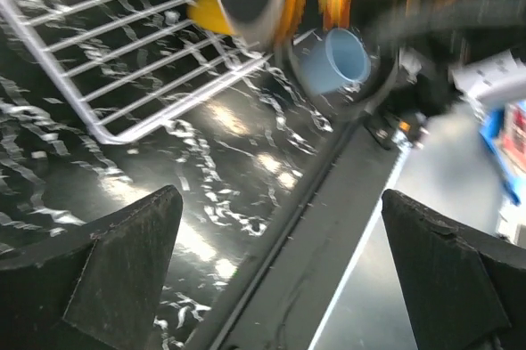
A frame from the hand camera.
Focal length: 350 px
How far away is the dish rack seen at column 94, row 4 from the hand's fingertips? Roughly is fine.
The gap is 0.39 m.

How far the fingers are from the yellow plate seen at column 207, row 14? Roughly is fine.
The fingertips are 0.37 m from the yellow plate seen at column 207, row 14.

